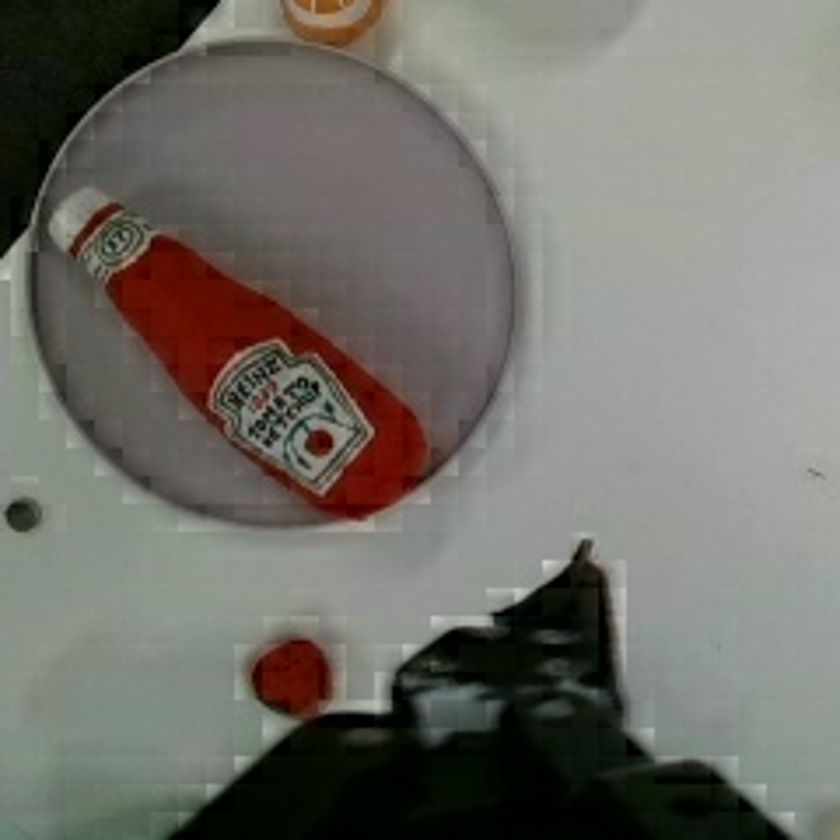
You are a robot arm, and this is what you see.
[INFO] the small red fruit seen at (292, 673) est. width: 1.6 inches.
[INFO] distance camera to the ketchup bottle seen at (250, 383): 20.0 inches.
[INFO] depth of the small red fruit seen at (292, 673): 22.3 inches.
